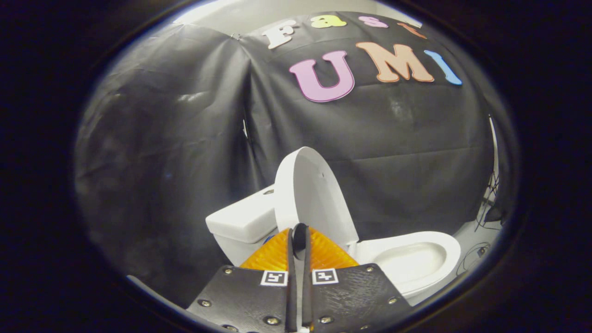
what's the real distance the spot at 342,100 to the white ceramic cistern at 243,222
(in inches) 28.4 inches
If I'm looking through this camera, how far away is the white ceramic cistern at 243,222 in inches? 7.5 inches
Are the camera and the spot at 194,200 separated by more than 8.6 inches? yep
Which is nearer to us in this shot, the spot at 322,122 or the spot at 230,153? the spot at 230,153
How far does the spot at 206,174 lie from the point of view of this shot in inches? 19.7 inches
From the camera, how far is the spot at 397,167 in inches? 23.9 inches
